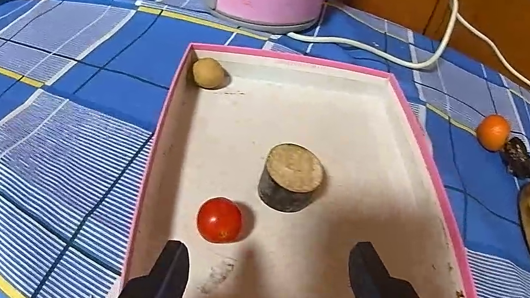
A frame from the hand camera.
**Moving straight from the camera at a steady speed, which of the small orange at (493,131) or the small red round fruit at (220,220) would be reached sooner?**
the small red round fruit

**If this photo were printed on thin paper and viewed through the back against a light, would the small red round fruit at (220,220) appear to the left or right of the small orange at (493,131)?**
right

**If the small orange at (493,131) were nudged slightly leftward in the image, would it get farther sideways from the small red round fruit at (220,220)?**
no

